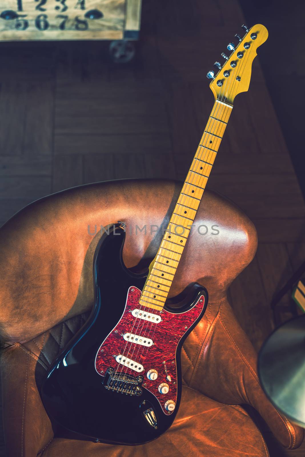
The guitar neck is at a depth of 132 centimetres.
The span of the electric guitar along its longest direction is 96 centimetres.
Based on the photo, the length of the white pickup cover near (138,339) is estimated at 6 centimetres.
